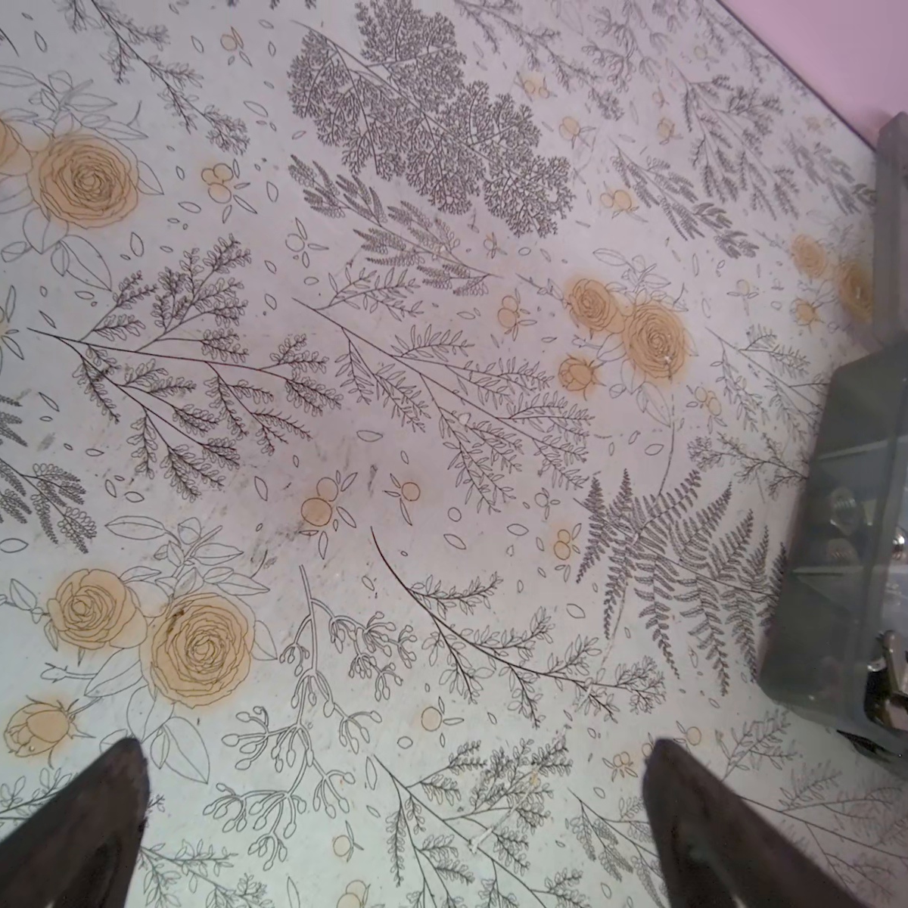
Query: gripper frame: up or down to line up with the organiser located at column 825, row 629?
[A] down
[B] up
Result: A
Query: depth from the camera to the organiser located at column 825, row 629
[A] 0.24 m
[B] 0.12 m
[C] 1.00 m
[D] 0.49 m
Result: A
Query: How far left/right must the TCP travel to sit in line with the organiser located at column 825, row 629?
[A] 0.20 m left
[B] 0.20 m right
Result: B
